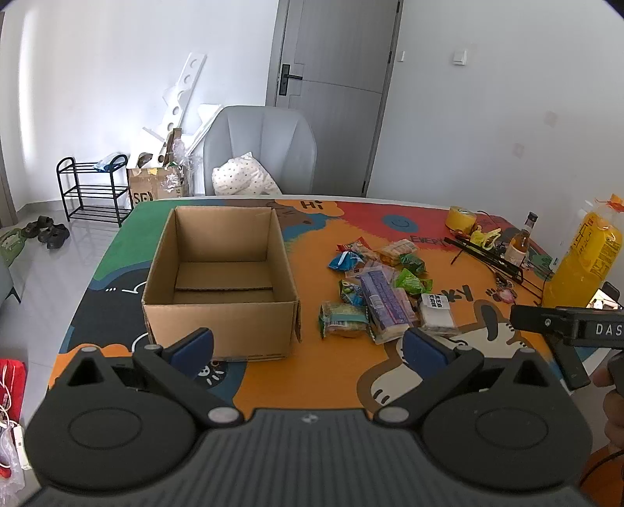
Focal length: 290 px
Tell which is farther away: pixel (x=349, y=396) or pixel (x=278, y=29). Answer in a sentence.
Answer: Measured from the camera, the farther of pixel (x=349, y=396) and pixel (x=278, y=29) is pixel (x=278, y=29).
Judge whether pixel (x=434, y=29) lies more than 200 cm away from the camera. Answer yes or no.
Answer: No.
what is distance of pixel (x=76, y=199) to the camera
Answer in a sentence.
Answer: The camera sees pixel (x=76, y=199) at a depth of 188 cm.
camera to pixel (x=190, y=80) distance pls
Answer in a sentence.
Answer: Measured from the camera, pixel (x=190, y=80) is 159 cm away.
I'd like the distance from the camera to pixel (x=433, y=162). Answer in a sentence.
Answer: Pixel (x=433, y=162) appears at a camera distance of 144 cm.
distance pixel (x=278, y=29) and pixel (x=395, y=35)
Answer in a sentence.
Answer: The estimated distance from pixel (x=395, y=35) to pixel (x=278, y=29) is 87 cm.
What depth does the camera see pixel (x=395, y=35) at? Answer in a sentence.
Answer: From where the picture was taken, pixel (x=395, y=35) is about 160 cm away.
